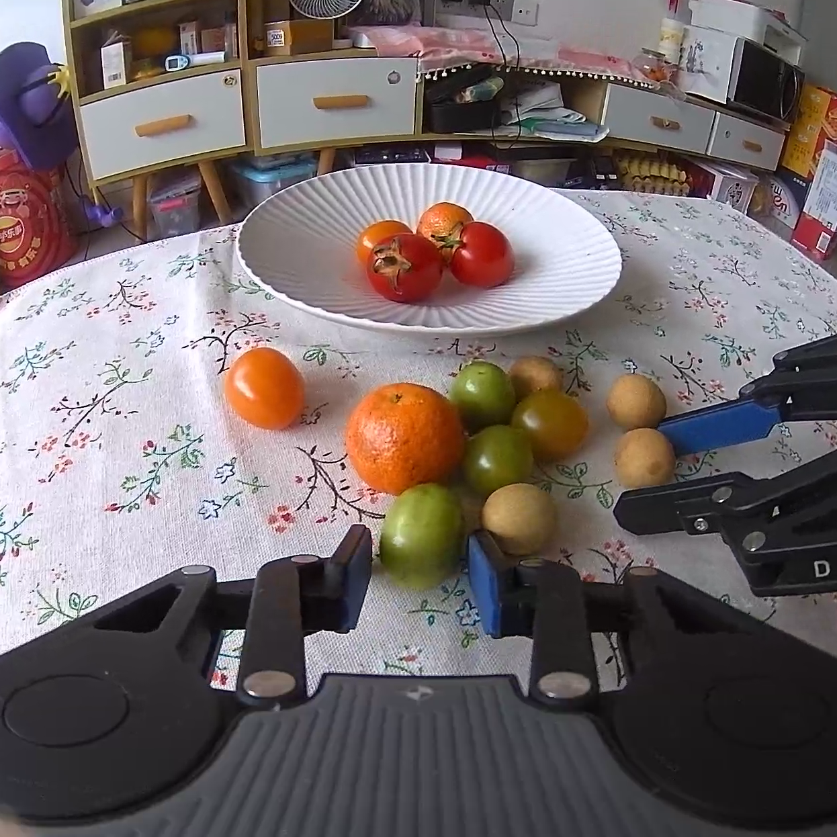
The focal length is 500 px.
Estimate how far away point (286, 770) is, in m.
0.042
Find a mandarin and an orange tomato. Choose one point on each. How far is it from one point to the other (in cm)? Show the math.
Mandarin: at (404, 436), depth ≈ 16.2 cm
Orange tomato: at (265, 387), depth ≈ 19.0 cm
Gap across the image ≈ 5.8 cm
Depth gap = 19.0 − 16.2 = 2.8 cm
Straight-line distance = √(gap across the image² + depth gap²) = √(5.8² + 2.8²) = 6.4 cm
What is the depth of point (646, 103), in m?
1.082
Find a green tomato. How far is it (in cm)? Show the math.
Position in the image: (421, 535)
Edge pixels: (417, 589), (427, 483)
Span in pixels = √((427 − 417)² + (589 − 483)²) = 106 px
Actual span ≈ 3.3 cm
Distance from the camera = focal length × actual span / span in pixels = 500 × 3.3 / 106 = 15.6 cm
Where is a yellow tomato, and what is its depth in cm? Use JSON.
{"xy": [549, 424], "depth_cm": 18.3}
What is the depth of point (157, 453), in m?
0.189
